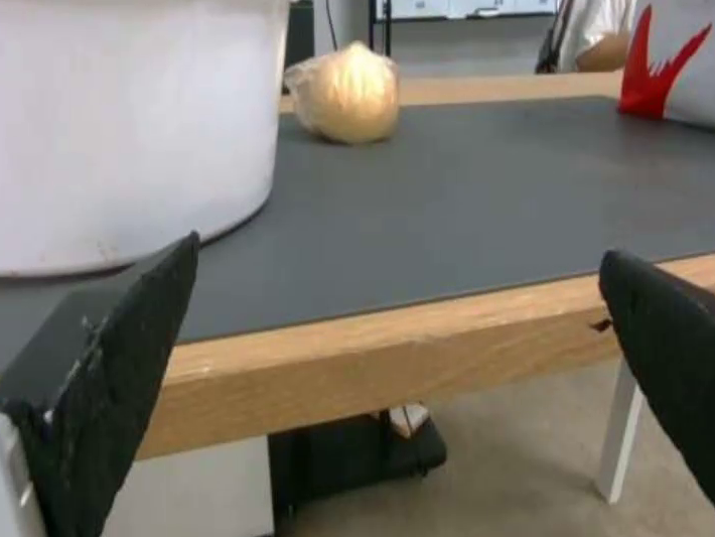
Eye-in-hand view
Looking at this photo, is the point at (362, 522) or the bun at (350, 91) farther from where the picture was taken?
Answer: The point at (362, 522) is further.
camera to the point at (401, 523) distance pls
Answer: About 45.1 inches.
What is the distance between the camera and the point at (193, 125)?
Answer: Its depth is about 9.0 inches.
distance from camera to the point at (681, 327)?
Answer: About 3.7 inches from the camera.
How far away does the point at (702, 347) sit from the point where this was shot?
Answer: Somewhere near 3.4 inches.
I want the one farther from the camera, the point at (188, 259) or the point at (338, 220).
Answer: The more distant is the point at (338, 220).
